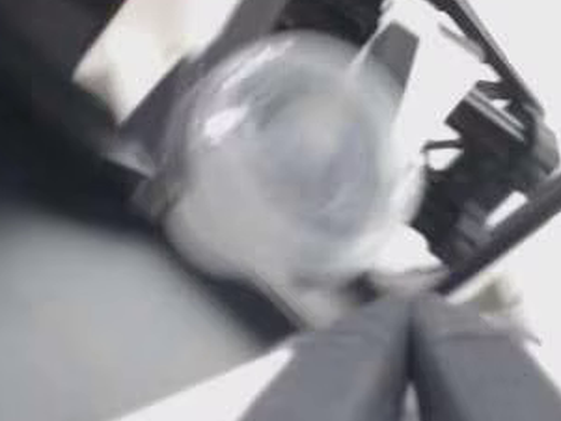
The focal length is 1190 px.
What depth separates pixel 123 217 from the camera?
1.913ft

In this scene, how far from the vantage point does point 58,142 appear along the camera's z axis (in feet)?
1.923

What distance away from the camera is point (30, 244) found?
1.636 feet

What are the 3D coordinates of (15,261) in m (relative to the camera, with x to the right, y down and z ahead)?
(-0.103, 0.020, 0.480)

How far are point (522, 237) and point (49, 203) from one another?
0.385 m

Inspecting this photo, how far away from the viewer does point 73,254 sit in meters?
0.521

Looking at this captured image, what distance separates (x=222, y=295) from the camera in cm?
60.9

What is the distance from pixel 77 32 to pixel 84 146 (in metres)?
0.070

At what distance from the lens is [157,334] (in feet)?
1.732

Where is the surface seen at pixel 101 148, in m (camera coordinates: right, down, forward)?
(-0.087, -0.030, 0.599)

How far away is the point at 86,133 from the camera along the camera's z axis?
0.595 meters

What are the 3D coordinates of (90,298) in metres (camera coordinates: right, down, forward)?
(-0.078, 0.037, 0.505)

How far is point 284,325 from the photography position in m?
0.646

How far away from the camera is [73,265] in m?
0.514
